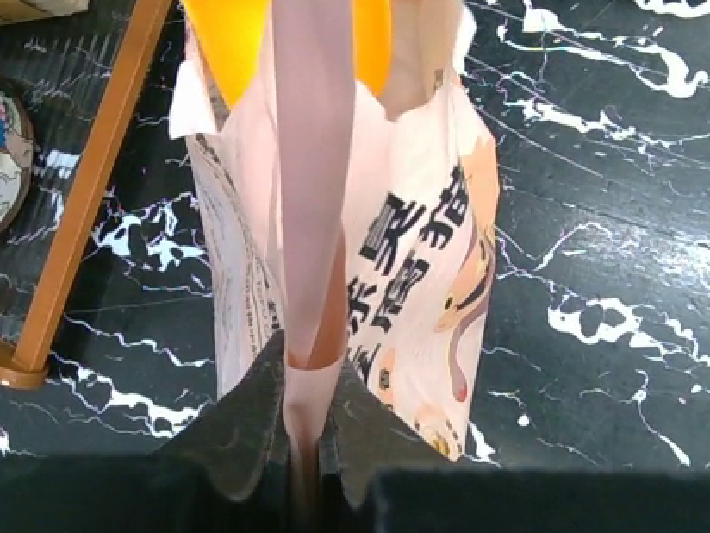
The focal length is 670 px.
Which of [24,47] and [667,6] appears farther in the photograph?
[24,47]

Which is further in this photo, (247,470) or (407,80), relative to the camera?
(407,80)

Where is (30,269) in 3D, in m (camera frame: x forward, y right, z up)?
(0.435, -0.217, -0.002)

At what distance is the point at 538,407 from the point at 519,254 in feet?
0.264

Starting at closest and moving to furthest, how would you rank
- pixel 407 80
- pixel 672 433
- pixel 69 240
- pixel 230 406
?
pixel 230 406, pixel 407 80, pixel 672 433, pixel 69 240

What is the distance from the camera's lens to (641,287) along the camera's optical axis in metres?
0.345

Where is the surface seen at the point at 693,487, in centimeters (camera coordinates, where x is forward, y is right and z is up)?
(3.5, 1.7, -1.1)

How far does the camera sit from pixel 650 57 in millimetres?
348

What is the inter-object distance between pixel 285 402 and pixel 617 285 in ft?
0.942

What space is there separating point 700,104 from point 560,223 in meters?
0.088

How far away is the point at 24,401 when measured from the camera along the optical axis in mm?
436

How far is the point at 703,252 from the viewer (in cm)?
33.9

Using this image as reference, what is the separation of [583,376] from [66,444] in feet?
1.050

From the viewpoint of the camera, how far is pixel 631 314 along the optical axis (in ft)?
1.136

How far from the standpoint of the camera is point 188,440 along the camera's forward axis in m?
0.084

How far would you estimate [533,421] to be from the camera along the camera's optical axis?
1.168 ft

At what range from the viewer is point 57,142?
43.4cm

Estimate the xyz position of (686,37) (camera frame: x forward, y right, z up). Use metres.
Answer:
(0.344, 0.166, 0.115)

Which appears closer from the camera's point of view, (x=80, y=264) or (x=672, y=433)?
(x=672, y=433)

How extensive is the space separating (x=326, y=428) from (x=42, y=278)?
0.373 metres

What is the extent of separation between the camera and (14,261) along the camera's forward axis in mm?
439

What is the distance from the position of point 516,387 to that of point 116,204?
0.268 m

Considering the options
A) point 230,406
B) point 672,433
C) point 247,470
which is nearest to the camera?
point 247,470
